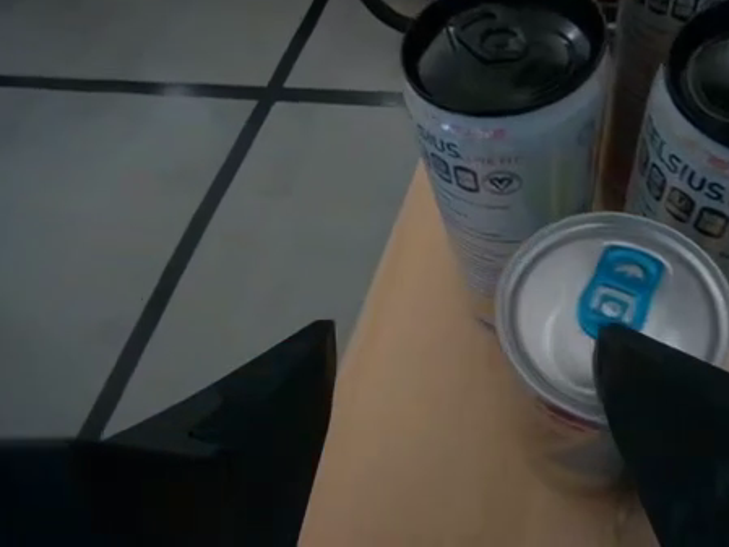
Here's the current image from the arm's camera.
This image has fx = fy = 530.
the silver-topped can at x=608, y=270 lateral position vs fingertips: right by 3.0 cm
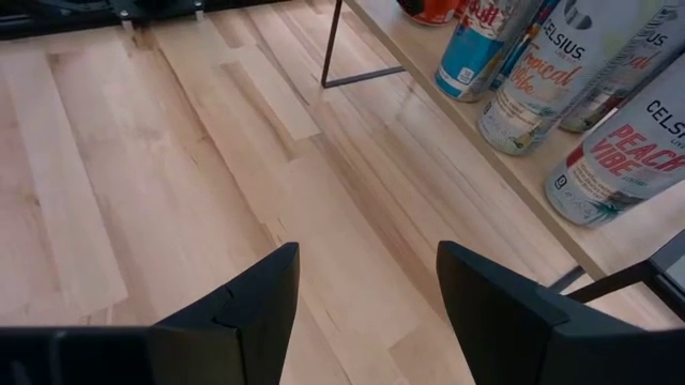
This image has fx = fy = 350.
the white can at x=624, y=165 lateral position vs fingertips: right by 17.4 cm
